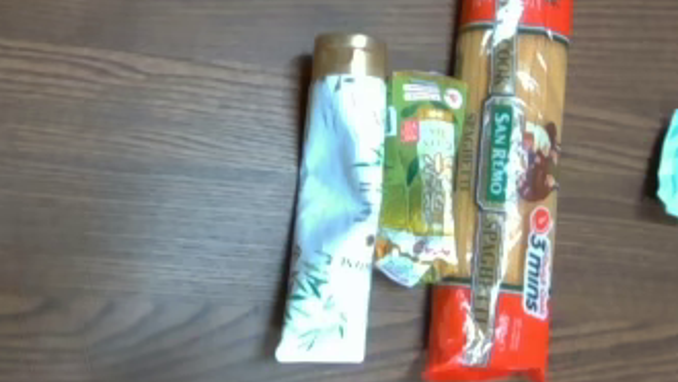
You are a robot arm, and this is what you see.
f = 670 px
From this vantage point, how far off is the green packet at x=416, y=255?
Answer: The estimated depth of the green packet at x=416, y=255 from the camera is 42.7 centimeters.
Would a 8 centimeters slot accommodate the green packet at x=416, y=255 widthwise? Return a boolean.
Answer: true
